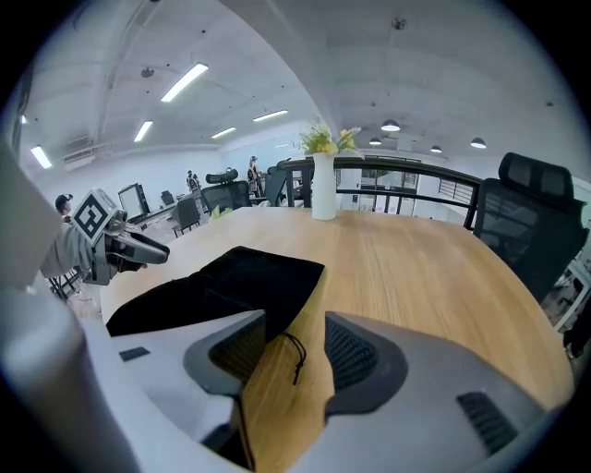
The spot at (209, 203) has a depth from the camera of 128.0 cm.
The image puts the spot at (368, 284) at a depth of 21.9 cm.
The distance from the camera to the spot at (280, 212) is 63.9 cm.
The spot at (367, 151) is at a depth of 495.0 cm.
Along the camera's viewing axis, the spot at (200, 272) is 26.7 cm out.
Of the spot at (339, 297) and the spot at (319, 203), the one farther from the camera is the spot at (319, 203).
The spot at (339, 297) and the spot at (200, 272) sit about 28.2 cm from each other.
